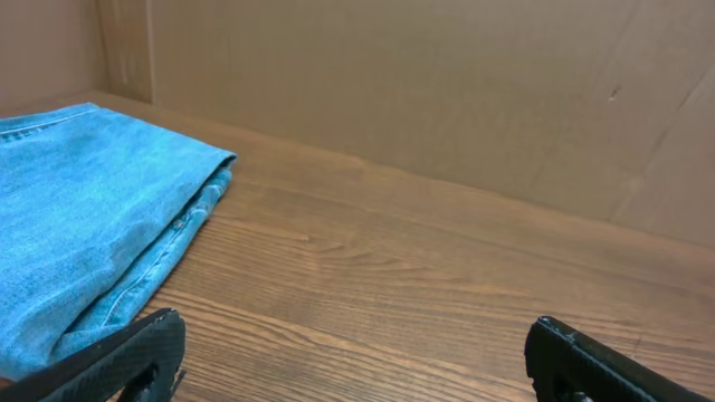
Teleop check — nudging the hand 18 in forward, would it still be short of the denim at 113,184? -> No
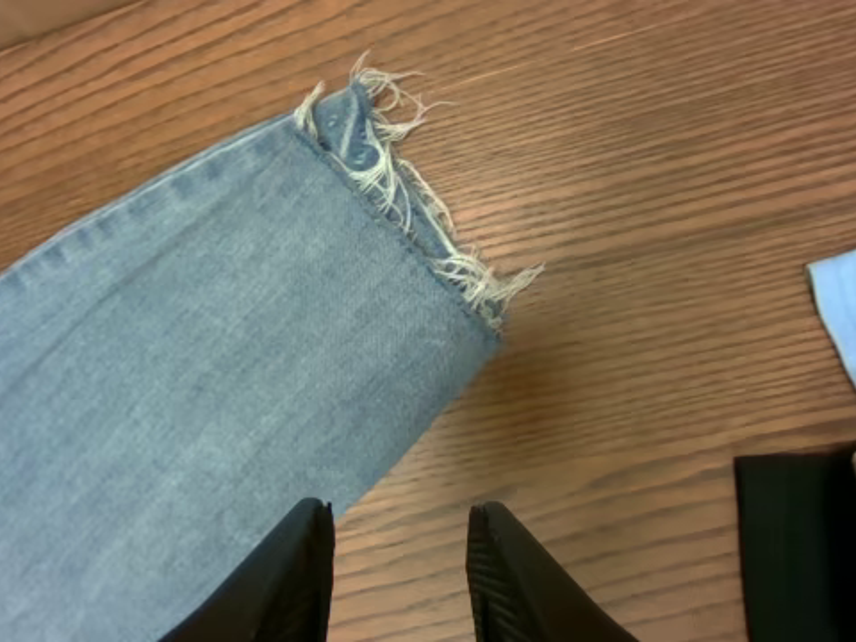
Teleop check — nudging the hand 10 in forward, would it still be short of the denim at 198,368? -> No
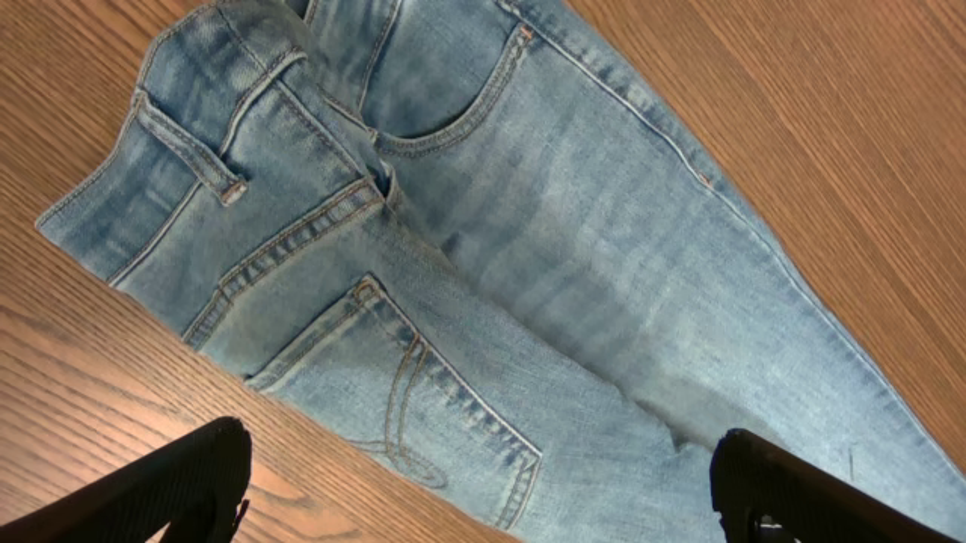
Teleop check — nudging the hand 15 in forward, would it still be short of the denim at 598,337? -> No
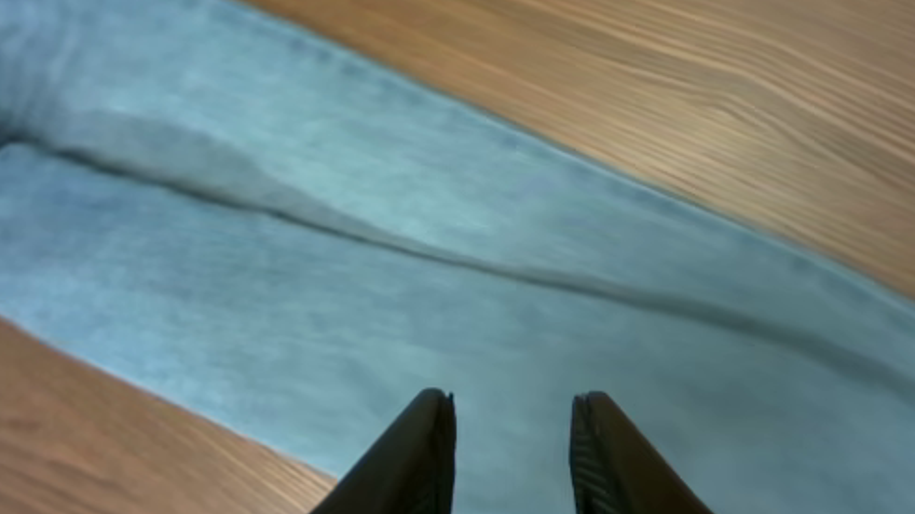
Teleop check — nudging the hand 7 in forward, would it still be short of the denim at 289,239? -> Yes
